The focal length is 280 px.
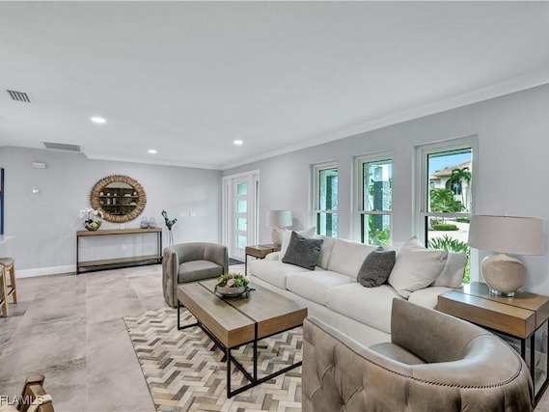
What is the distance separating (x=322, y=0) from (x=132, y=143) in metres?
4.25

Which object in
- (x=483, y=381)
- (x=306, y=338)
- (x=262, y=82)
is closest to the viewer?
(x=483, y=381)

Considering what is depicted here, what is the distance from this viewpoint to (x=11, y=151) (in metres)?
5.14

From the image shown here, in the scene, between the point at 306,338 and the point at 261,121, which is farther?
the point at 261,121

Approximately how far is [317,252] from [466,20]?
2.68 m

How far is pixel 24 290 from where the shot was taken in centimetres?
441

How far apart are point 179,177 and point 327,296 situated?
16.8ft

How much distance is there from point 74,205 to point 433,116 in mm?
6270

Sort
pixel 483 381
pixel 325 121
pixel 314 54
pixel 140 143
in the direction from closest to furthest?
pixel 483 381
pixel 314 54
pixel 325 121
pixel 140 143

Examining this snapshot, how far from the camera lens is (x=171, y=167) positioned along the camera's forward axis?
672cm

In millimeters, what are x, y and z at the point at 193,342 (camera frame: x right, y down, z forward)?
(-760, 1284, 2718)

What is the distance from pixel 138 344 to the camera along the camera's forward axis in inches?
106

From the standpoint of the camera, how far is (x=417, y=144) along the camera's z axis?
10.1ft

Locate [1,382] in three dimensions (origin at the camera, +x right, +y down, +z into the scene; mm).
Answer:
(-1981, 1284, 2152)

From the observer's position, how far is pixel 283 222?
4693mm

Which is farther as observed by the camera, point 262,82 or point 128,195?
point 128,195

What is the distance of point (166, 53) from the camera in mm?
2000

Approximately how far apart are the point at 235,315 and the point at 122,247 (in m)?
4.90

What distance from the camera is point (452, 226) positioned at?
2919 mm

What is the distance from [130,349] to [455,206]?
11.3ft

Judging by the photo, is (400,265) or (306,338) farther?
(400,265)

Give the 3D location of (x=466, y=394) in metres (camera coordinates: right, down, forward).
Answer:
(0.60, 0.59, 0.87)

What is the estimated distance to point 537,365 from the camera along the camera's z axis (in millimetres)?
2194
